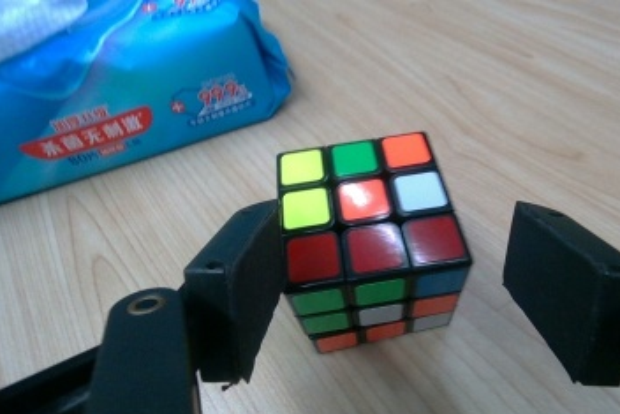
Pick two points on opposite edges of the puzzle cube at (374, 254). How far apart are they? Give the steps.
Actual size ≈ 7.5 cm
Edge pixels: (356, 140), (388, 337)
Size in pixels = √((388 − 356)² + (337 − 140)²) = 200 px
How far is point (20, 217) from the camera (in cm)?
20.2
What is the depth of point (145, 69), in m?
0.18
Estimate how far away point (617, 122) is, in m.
0.22
